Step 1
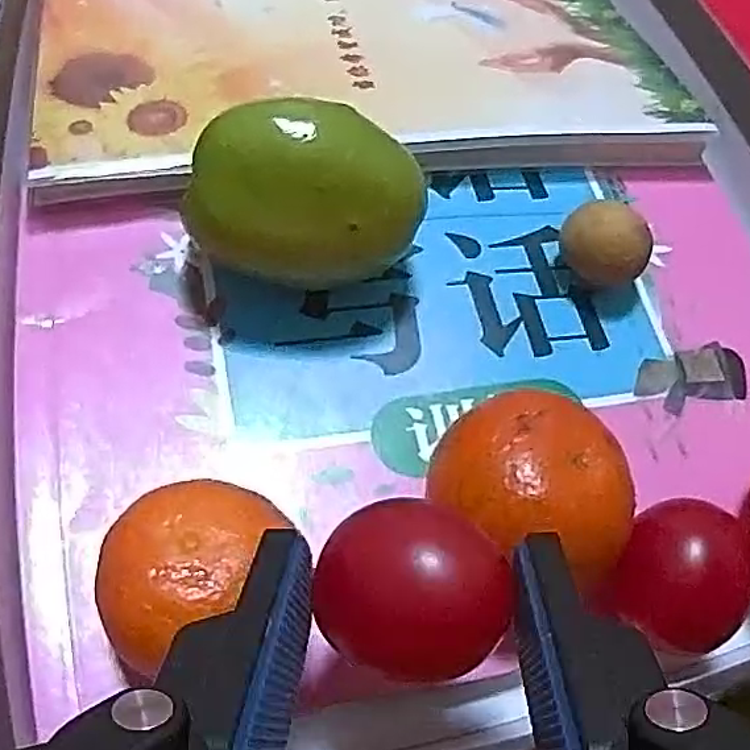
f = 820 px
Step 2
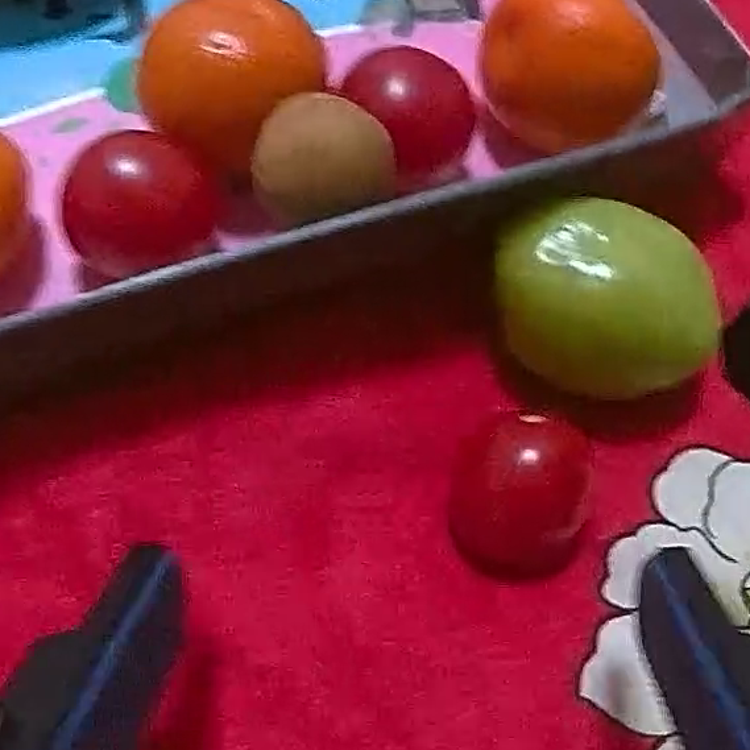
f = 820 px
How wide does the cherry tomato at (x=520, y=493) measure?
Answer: 25 millimetres
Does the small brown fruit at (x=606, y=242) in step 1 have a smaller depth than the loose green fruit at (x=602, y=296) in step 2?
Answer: no
